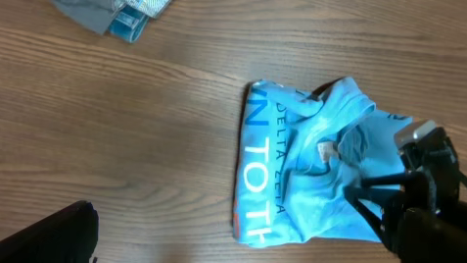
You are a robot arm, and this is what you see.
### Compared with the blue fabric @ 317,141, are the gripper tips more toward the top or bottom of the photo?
The gripper tips are closer to the bottom edge than the blue fabric @ 317,141.

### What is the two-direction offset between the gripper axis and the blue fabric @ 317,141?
It's 8.9 centimeters to the right and 15.3 centimeters down in the gripper's frame.

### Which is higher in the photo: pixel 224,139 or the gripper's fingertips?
Pixel 224,139 is higher in the photo.

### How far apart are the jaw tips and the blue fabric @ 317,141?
About 33.6 centimeters from the blue fabric @ 317,141.

